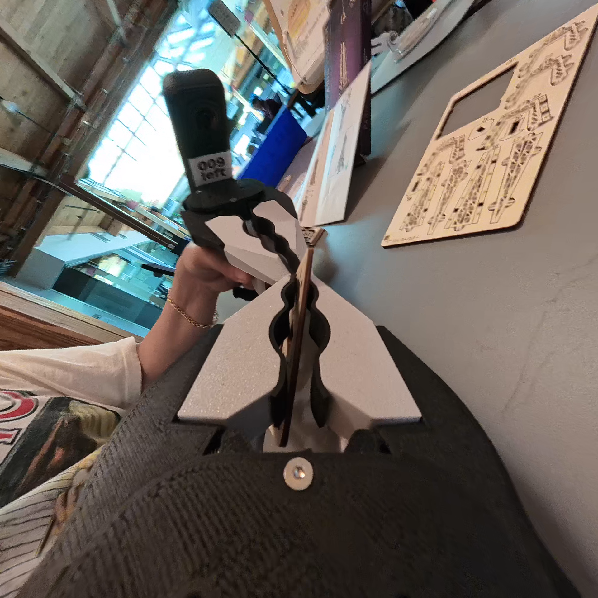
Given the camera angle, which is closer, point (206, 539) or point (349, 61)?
point (206, 539)

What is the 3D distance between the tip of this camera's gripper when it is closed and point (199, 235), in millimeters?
89

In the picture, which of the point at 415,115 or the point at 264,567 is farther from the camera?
the point at 415,115

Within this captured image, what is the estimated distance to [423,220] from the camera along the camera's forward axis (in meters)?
0.18

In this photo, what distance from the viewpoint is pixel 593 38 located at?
146 millimetres

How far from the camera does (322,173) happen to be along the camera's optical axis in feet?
1.12

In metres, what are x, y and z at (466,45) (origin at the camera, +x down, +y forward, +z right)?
(-0.269, 0.266, 0.177)

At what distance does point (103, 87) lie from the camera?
4081mm

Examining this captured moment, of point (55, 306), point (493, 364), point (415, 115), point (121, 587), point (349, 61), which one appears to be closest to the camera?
point (121, 587)

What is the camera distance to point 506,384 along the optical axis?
0.10 meters

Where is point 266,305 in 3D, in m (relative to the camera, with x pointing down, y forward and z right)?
(0.003, 0.105, -0.013)

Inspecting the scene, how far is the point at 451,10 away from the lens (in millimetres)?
342

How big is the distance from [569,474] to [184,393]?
0.12 meters

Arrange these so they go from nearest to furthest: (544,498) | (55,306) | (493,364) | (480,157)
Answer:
(544,498)
(493,364)
(480,157)
(55,306)

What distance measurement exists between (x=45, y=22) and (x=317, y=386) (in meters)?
5.39

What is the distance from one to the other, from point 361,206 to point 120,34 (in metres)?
5.94

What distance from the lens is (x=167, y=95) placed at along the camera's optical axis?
17.0 centimetres

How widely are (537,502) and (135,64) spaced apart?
6.30m

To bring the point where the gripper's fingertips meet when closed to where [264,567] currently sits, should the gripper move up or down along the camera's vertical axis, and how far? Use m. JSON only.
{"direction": "down", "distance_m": 0.056}

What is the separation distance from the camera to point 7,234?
4087 mm

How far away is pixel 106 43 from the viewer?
3974mm

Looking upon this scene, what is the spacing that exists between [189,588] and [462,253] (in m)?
0.17

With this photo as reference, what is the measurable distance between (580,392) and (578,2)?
0.871ft

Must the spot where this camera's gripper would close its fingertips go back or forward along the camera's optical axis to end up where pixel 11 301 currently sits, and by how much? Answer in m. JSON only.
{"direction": "forward", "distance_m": 0.653}

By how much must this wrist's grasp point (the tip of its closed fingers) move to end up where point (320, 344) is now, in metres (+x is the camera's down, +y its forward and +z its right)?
(0.034, -0.044, 0.009)

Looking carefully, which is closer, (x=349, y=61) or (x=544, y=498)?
(x=544, y=498)

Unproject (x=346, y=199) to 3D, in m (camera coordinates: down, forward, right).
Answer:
(-0.110, 0.278, 0.052)
